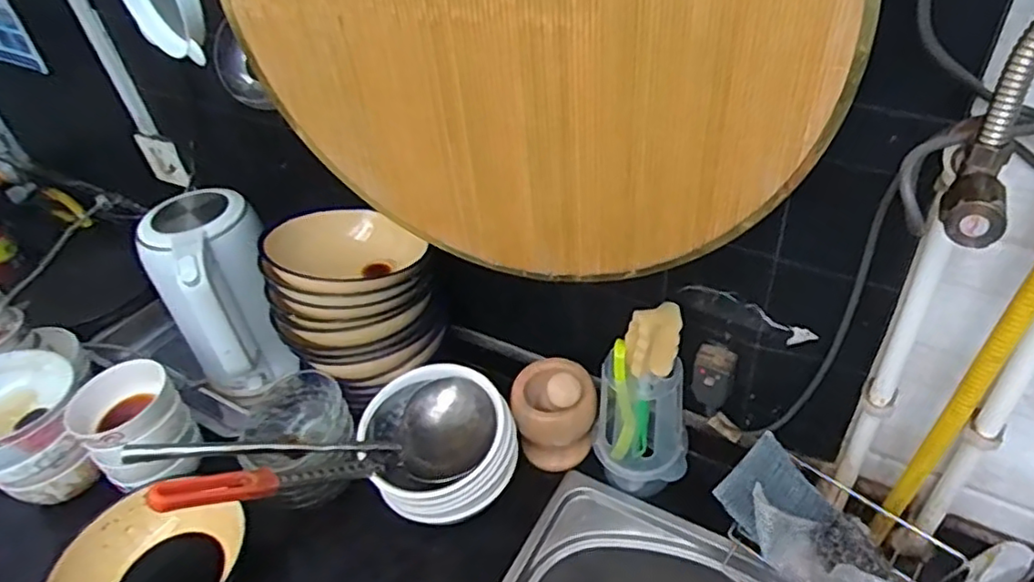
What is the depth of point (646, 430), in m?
0.704
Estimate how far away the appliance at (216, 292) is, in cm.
85.1
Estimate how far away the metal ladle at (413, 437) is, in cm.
68.5
